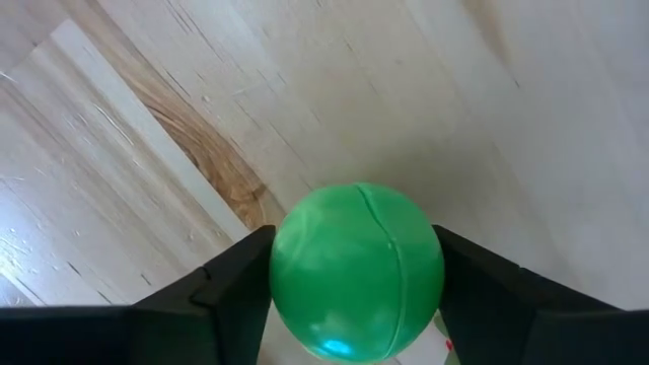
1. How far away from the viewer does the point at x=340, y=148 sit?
11.4 cm
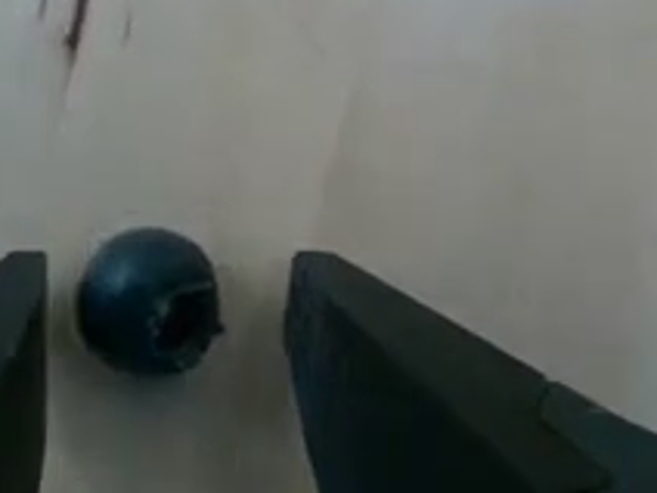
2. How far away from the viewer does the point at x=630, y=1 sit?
12.9 cm
